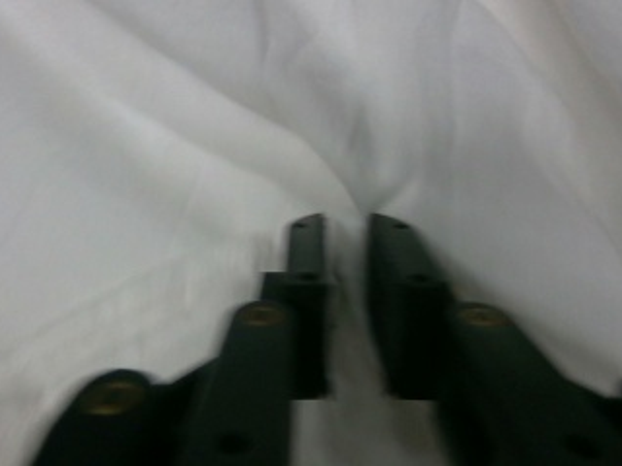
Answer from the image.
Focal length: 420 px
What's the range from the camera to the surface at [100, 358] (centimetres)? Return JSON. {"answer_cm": 10.7}
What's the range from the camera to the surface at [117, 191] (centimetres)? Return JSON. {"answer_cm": 14.3}
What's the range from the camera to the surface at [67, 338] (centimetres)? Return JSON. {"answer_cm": 11.2}
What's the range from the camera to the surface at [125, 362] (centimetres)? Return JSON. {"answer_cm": 10.5}
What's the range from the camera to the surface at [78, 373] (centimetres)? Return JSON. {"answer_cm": 10.5}
